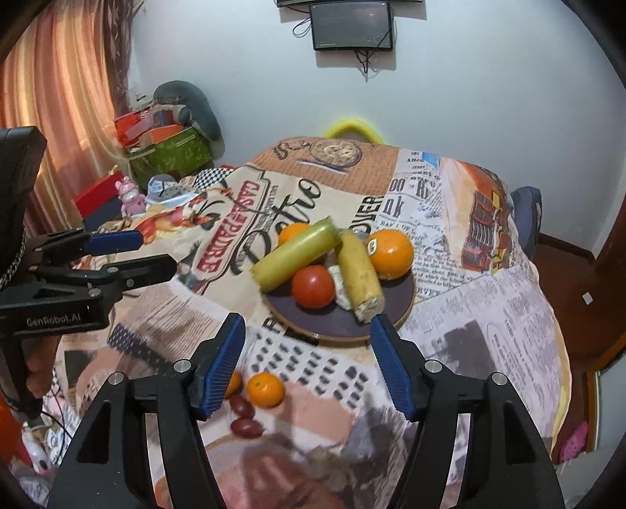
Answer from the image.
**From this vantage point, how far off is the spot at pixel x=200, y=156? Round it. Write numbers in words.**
One hundred forty-six centimetres.

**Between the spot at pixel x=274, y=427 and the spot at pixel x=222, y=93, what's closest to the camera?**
The spot at pixel x=274, y=427.

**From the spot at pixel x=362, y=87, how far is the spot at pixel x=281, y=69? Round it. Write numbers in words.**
Forty-six centimetres.

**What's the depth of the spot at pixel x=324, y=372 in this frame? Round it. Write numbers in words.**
Twenty-two centimetres.

